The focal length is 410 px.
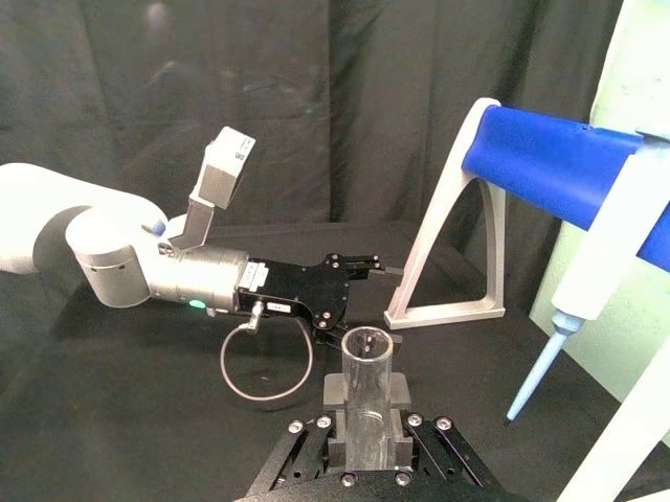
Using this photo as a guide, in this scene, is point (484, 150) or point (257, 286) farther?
point (484, 150)

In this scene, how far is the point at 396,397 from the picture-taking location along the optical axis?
145 millimetres

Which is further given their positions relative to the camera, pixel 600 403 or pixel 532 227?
pixel 532 227

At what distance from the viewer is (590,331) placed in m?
0.828

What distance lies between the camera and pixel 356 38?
0.716 meters

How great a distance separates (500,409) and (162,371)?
357 millimetres

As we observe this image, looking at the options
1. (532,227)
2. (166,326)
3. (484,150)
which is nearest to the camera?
(484,150)

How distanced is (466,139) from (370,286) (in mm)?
268

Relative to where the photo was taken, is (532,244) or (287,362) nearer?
(287,362)

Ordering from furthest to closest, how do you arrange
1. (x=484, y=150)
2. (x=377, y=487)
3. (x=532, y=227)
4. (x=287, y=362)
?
(x=532, y=227) > (x=287, y=362) > (x=484, y=150) > (x=377, y=487)

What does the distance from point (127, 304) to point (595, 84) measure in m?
0.848

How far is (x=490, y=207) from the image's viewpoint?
0.488 m

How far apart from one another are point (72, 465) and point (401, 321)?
0.368m

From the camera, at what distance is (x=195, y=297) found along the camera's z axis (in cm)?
36.8

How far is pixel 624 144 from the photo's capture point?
0.913 feet

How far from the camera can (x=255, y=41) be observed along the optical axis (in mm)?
680

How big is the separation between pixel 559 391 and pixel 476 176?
0.252 m

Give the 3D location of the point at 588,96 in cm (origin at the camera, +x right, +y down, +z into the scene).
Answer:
(47.3, -28.9, 75.9)

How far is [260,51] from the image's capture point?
687 millimetres

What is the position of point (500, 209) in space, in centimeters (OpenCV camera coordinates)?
(19.8, -5.0, 48.8)

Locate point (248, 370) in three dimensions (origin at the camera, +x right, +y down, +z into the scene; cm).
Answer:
(-9.2, 12.9, 44.5)

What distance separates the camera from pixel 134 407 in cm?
39.3

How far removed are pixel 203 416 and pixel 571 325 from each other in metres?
0.322
